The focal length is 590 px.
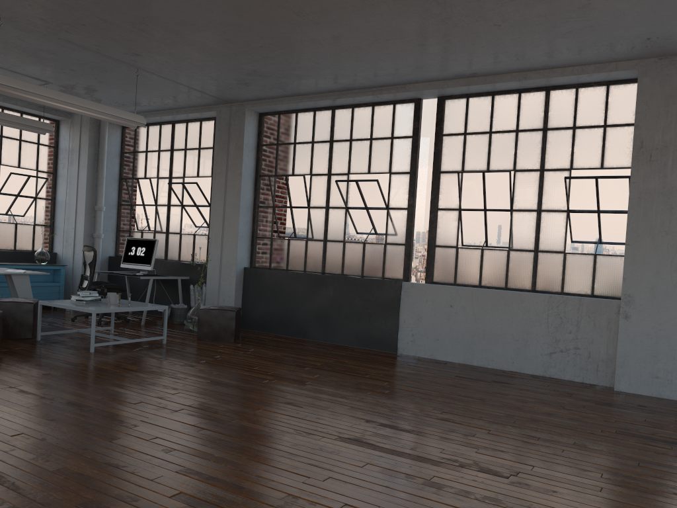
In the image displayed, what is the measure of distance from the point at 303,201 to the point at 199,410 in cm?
447

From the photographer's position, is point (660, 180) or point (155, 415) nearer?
point (155, 415)

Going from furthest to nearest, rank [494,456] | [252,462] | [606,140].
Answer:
1. [606,140]
2. [494,456]
3. [252,462]

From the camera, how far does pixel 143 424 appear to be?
376cm

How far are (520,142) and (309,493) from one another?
16.6 feet

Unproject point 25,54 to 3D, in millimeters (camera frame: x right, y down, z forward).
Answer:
(-3645, -2511, 6823)

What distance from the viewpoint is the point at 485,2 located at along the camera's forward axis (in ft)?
15.5

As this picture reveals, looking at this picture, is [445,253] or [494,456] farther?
[445,253]

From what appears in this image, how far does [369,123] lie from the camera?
25.2ft

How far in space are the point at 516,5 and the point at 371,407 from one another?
3.41 m

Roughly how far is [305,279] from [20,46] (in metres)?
4.30

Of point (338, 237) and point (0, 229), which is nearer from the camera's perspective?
point (338, 237)

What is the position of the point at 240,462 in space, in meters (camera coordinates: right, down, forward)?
(-0.53, 1.05, 3.21)

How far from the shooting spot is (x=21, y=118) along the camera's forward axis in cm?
763

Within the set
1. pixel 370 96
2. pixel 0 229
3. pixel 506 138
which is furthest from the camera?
pixel 0 229

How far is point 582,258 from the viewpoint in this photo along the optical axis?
6.29 m

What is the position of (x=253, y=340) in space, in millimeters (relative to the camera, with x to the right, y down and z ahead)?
(-1091, 906, 7524)

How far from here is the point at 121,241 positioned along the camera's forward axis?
10190mm

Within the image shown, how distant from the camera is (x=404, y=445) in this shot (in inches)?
145

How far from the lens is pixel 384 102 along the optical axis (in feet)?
24.7

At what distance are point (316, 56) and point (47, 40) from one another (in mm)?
2876

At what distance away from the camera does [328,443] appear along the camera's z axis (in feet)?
11.9

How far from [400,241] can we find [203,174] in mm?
3577
